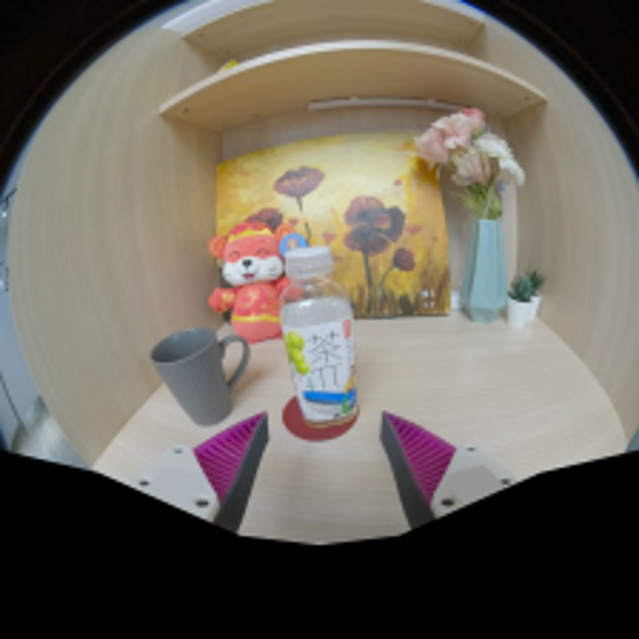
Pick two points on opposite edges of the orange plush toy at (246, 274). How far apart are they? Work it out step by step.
Physical size ≈ 20.7 cm
Opposite edges: (240, 334), (252, 223)
Apparent size = sqrt((252 - 240)^2 + (334 - 223)^2) = 112 px
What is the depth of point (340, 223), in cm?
46.7
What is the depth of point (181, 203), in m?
0.396
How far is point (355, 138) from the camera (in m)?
0.421
